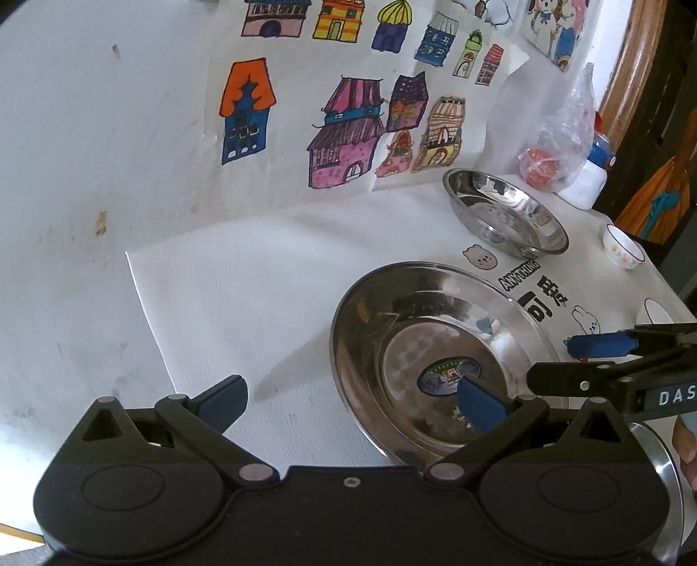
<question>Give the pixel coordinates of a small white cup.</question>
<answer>(623,252)</answer>
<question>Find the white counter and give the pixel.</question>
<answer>(261,283)</answer>
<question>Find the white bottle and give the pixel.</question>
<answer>(586,178)</answer>
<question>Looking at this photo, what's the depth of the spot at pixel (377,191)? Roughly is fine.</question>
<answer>332 mm</answer>
